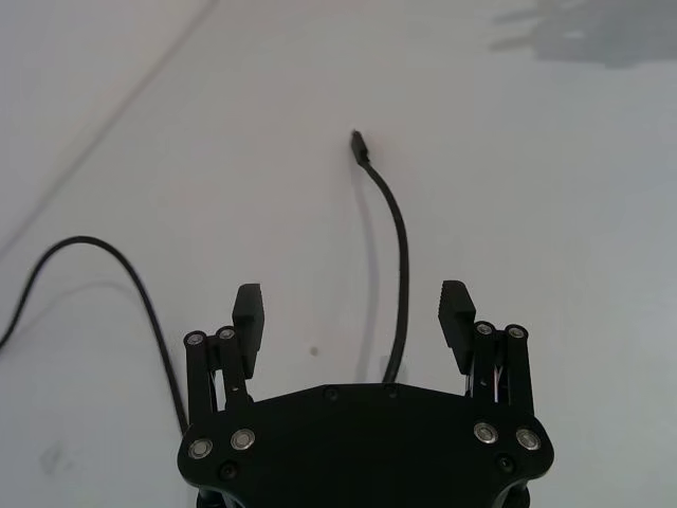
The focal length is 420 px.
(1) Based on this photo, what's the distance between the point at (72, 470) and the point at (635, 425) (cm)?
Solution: Approximately 29.7 cm
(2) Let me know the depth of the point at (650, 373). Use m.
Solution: Approximately 0.195 m
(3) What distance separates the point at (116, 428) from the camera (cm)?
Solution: Approximately 24.7 cm
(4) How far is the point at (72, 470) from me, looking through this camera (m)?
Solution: Approximately 0.240 m
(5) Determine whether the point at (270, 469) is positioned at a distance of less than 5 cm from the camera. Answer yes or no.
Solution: No
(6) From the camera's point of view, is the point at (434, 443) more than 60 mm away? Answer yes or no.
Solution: Yes
